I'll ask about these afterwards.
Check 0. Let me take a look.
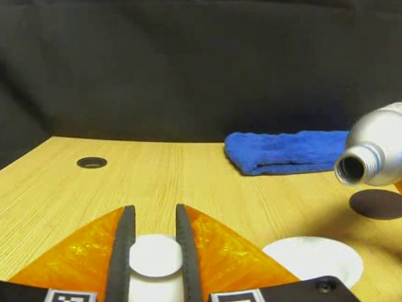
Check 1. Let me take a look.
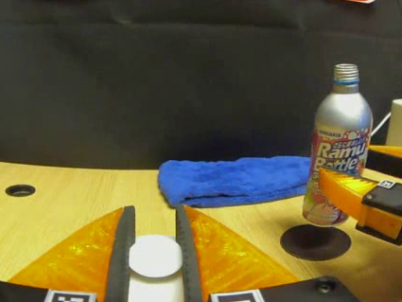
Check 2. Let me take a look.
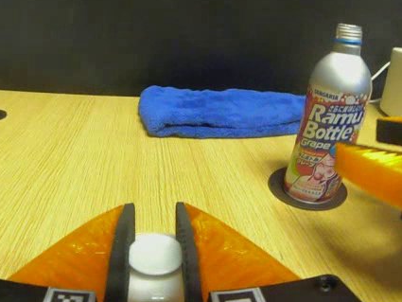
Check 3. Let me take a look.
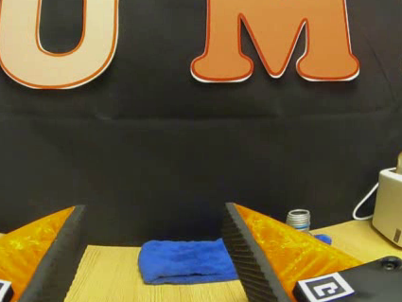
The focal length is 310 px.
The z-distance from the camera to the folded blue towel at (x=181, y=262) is 21.0 inches.
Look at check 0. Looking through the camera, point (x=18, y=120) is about 23.3 inches away.
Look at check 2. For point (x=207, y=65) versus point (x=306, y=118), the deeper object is point (x=207, y=65).
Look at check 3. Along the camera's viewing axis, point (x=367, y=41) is 21.9 inches out.
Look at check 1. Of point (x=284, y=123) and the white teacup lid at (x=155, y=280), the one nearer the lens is the white teacup lid at (x=155, y=280).
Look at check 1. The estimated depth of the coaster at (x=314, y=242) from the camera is 14.8 inches.
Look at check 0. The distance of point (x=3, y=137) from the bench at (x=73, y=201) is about 14.0 inches.
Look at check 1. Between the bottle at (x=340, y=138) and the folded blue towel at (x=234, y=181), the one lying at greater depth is the folded blue towel.
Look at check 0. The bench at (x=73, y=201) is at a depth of 15.5 inches.
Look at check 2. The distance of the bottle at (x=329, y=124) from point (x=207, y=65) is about 13.4 inches.
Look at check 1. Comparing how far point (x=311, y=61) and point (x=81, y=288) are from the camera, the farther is point (x=311, y=61).
